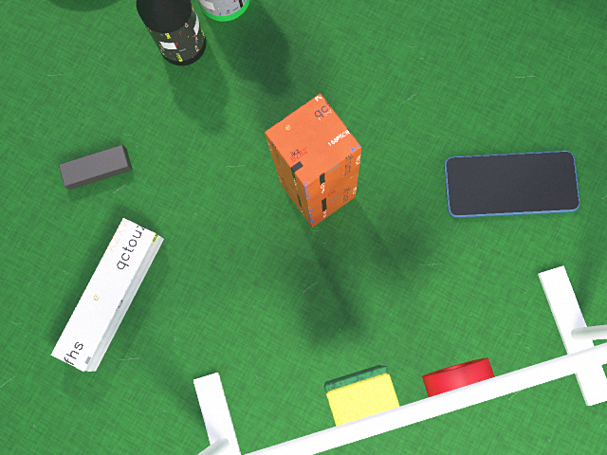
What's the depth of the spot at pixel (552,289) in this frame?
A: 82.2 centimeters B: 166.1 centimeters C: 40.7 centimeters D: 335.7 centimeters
A
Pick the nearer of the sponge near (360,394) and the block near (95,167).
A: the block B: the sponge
B
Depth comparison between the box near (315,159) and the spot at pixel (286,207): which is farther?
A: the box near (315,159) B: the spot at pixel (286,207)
B
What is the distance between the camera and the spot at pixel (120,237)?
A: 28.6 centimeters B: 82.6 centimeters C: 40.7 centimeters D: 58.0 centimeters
B
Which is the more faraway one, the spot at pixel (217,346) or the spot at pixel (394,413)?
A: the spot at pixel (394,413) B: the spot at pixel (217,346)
B
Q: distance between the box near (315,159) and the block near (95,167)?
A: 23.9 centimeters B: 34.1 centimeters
B
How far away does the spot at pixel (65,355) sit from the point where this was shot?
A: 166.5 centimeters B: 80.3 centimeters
B
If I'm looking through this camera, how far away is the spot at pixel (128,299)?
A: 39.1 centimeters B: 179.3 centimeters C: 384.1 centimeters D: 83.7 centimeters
D
